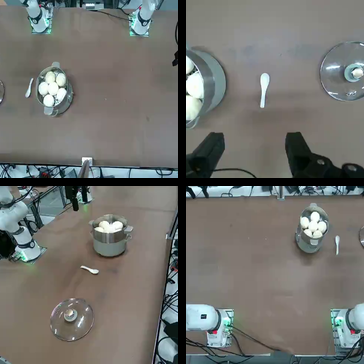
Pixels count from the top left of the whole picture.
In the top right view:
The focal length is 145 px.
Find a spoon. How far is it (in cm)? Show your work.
Pixel: (264, 86)
Opposite edges: (264, 106), (264, 73)
Apparent span = 106 - 73 = 33 px
Actual span: about 14.0 cm
Depth = focal length * actual span / apparent span = 145 * 14.0 / 33 = 61.5 cm
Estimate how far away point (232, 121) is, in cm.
62.1
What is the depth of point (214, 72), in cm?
47.6
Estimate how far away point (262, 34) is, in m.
0.56
